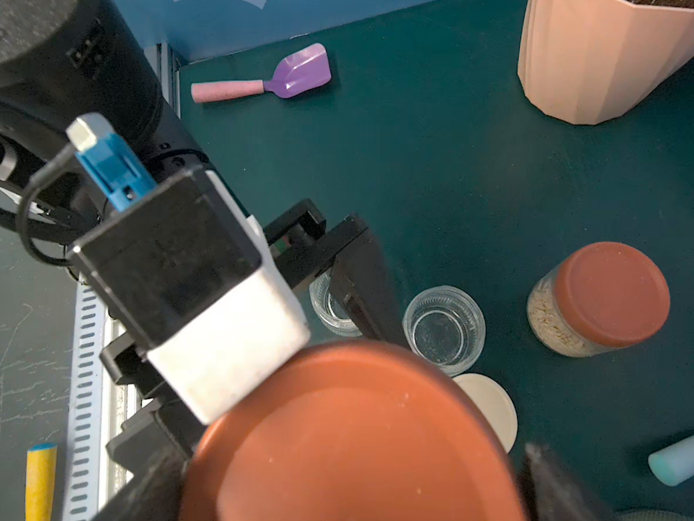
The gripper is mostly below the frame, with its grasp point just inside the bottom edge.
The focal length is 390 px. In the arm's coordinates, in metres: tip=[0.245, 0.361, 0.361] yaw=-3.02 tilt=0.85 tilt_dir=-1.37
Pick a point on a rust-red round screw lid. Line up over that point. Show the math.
Rust-red round screw lid: pixel (342, 443)
Where the gripper would land: (341, 472)
Offset right in the picture ~ 0.002 m
Offset up in the picture ~ 0.007 m
Picture right, in the arm's axes = (cos(yaw), sin(yaw)) = (cos(-3.02), sin(-3.02)) = (-0.993, -0.121)
Picture up, in the arm's axes = (-sin(yaw), cos(yaw)) = (0.121, -0.993)
Move = offset right * picture right + offset up * picture up = 0.002 * (-0.993, -0.121) + 0.007 * (0.121, -0.993) = (-0.001, -0.007) m
Target = tip + move = (0.245, 0.361) + (-0.001, -0.007) = (0.244, 0.354) m
Length of the move = sqrt((-0.001)**2 + (-0.007)**2) = 0.007 m
Lined up before the move (within 0.02 m)? 0.007 < 0.02, so yes
